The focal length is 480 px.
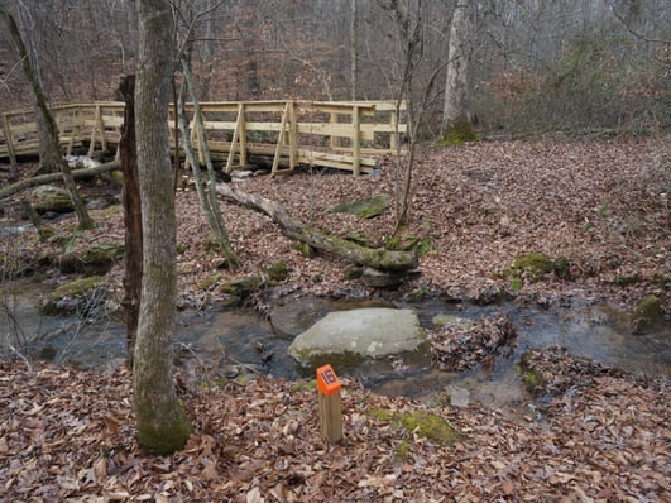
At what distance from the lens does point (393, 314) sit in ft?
21.4

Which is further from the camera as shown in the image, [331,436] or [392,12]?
[392,12]

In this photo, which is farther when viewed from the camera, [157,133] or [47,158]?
[47,158]

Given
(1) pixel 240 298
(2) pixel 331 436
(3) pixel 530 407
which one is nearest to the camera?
(2) pixel 331 436

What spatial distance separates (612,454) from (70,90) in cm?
2327

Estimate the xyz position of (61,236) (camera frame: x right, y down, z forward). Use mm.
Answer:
(-5649, -300, 9890)

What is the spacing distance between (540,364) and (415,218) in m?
4.33

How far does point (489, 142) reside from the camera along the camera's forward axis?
46.3ft

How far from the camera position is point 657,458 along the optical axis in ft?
12.1

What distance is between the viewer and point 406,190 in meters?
8.66

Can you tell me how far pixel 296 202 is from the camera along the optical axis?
10.4 metres

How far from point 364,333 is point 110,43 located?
70.2 ft

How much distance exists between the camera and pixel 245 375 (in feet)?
18.2

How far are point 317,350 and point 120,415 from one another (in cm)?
278

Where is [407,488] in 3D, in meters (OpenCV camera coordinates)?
(0.48, 1.58, 3.19)

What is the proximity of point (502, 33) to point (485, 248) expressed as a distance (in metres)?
11.5

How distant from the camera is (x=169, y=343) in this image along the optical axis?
312 cm

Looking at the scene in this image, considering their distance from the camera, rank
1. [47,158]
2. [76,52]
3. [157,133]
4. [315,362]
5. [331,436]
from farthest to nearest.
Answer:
[76,52] > [47,158] > [315,362] > [331,436] > [157,133]

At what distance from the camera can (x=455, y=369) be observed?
18.5ft

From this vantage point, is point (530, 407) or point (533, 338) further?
point (533, 338)

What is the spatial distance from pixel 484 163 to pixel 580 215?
3088mm

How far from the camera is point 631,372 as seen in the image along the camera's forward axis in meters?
5.33

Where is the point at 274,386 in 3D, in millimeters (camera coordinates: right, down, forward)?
(-618, 1369, 4884)
